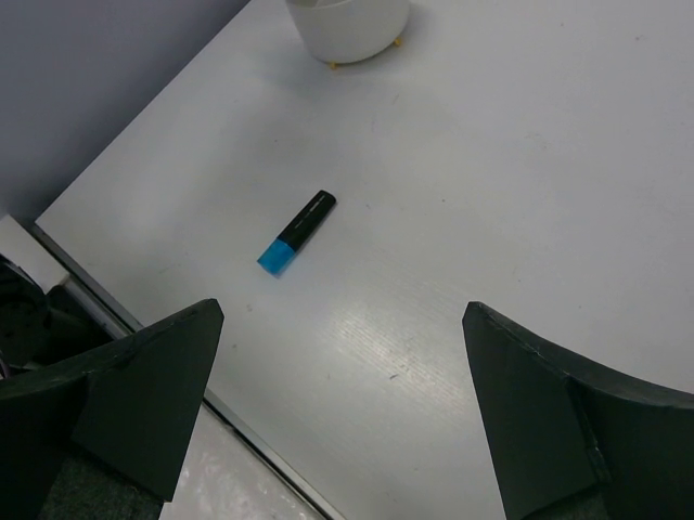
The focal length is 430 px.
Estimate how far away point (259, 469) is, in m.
0.350
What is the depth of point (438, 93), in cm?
49.2
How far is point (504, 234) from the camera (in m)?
0.389
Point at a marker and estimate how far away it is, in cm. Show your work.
Pixel: (283, 249)
Opposite edges: (265, 270), (331, 194)
Span in the image = √((331 - 265)² + (270 - 194)²) = 101 px
Real span ≈ 10.5 cm
Distance = focal length · real span / span in the image = 430 · 10.5 / 101 = 44.7 cm
